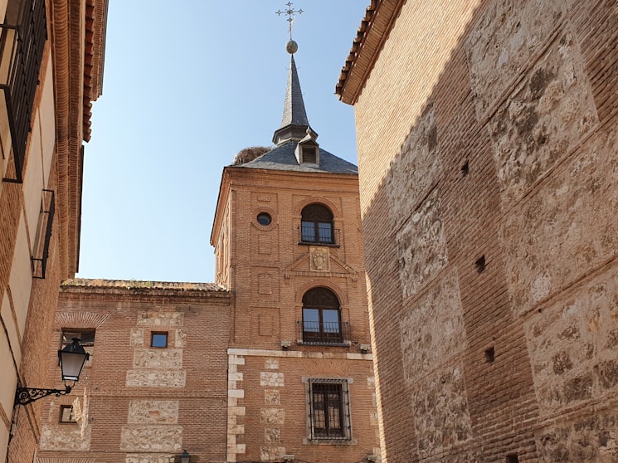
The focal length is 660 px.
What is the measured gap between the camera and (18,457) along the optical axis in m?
8.70

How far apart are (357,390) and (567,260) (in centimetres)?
1264

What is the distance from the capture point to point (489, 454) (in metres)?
7.49

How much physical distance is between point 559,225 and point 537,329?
1.10 meters

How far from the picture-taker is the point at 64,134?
8.88 m

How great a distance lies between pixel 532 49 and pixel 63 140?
604 centimetres

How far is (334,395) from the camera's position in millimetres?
18459

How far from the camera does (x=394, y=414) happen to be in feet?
33.1

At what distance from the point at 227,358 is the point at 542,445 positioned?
12470 mm

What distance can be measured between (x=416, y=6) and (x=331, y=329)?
10889 millimetres

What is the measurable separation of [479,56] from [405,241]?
2956mm

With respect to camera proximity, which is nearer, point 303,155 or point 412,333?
point 412,333

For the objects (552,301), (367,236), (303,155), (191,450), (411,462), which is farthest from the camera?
(303,155)

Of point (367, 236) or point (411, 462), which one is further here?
point (367, 236)

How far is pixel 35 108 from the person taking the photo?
625 centimetres

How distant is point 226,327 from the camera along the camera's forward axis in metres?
18.6

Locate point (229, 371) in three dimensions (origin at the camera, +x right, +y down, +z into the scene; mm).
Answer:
(-2179, 3821, 18001)

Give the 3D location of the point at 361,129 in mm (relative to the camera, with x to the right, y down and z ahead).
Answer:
(1003, -1977, 12965)

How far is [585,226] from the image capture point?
6379 millimetres

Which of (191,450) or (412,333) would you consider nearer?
(412,333)

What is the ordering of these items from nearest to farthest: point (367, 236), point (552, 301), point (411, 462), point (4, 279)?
point (4, 279), point (552, 301), point (411, 462), point (367, 236)

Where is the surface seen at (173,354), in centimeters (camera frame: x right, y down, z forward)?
(-372, 338, 1804)

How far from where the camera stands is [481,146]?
834 cm
